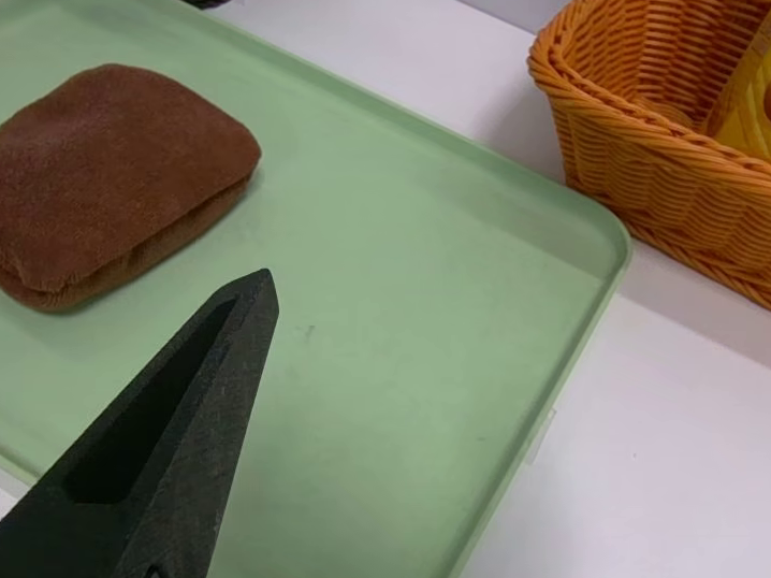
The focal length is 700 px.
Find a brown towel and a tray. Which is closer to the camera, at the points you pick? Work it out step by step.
Brown towel: at (113, 168), depth ≈ 27.4 cm
Tray: at (447, 261), depth ≈ 34.7 cm
Compare the depths: 27.4 < 34.7
Closer: brown towel
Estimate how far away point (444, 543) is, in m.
0.257
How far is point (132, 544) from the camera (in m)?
0.067
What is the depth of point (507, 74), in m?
0.473
